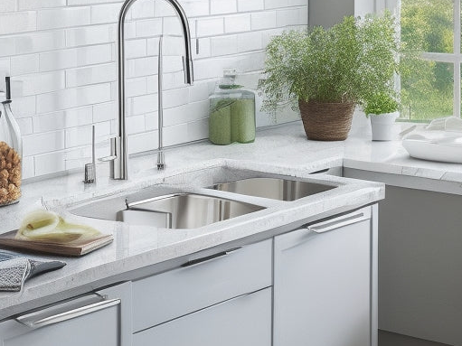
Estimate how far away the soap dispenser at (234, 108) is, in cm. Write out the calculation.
Endpoints: (231, 70), (231, 144)
True size ≈ 28.9 cm
Size in pixels = 144 - 70 = 74 px
Focal length ≈ 1110 px
Depth = focal length * true size / size in pixels = 1110 * 28.9 / 74 = 433.5 cm
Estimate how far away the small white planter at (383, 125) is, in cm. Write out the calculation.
Endpoints: (368, 116), (398, 116)
True size ≈ 12.1 cm
Size in pixels = 398 - 368 = 30 px
Depth = focal length * true size / size in pixels = 1110 * 12.1 / 30 = 447.7 cm
